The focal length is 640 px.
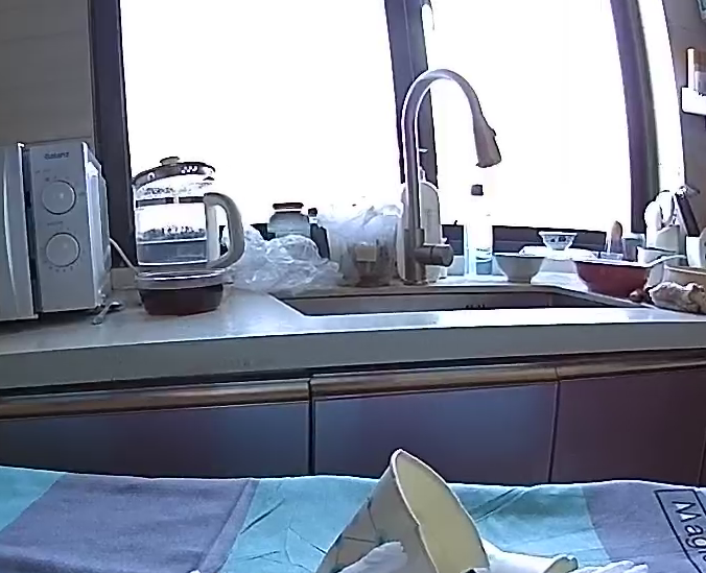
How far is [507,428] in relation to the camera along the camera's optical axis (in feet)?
2.59

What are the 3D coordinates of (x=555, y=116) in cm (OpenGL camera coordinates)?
(55.0, 45.8, -161.2)

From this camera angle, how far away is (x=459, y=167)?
4.519ft

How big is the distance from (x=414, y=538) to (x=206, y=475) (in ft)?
1.60

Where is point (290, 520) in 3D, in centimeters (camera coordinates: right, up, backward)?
(-3.9, -15.9, -41.8)

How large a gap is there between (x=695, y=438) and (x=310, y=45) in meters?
1.10

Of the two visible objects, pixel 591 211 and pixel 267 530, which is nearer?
pixel 267 530

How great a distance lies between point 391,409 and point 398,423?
0.77 inches

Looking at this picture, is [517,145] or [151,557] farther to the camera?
[517,145]

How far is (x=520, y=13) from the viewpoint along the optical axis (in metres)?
1.56

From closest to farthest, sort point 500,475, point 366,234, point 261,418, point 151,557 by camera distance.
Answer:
point 151,557 → point 261,418 → point 500,475 → point 366,234

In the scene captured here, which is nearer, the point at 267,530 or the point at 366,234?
the point at 267,530

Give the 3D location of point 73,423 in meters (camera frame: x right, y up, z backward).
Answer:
(-0.303, -0.146, -0.640)

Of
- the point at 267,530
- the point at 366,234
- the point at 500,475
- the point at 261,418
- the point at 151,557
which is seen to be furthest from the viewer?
the point at 366,234

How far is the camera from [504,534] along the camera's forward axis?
1.332 feet

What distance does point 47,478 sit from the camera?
1.526ft

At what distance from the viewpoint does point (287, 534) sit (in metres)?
0.40

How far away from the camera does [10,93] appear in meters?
1.09

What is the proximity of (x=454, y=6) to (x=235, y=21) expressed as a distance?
548 mm

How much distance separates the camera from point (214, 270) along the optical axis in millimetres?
1063

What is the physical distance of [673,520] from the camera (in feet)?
1.35

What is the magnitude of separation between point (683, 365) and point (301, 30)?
1037 mm

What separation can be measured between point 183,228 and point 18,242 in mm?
362
